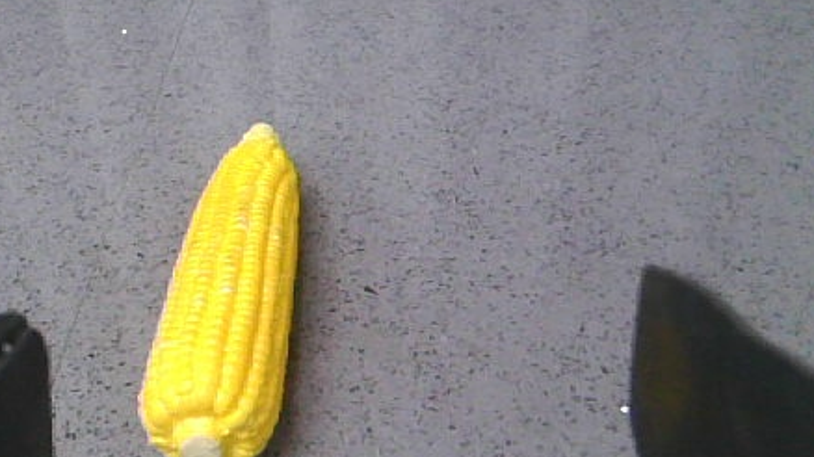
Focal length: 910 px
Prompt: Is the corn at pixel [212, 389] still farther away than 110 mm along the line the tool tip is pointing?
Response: yes

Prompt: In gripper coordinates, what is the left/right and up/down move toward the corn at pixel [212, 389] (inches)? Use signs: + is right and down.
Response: [-1.7, 4.6]

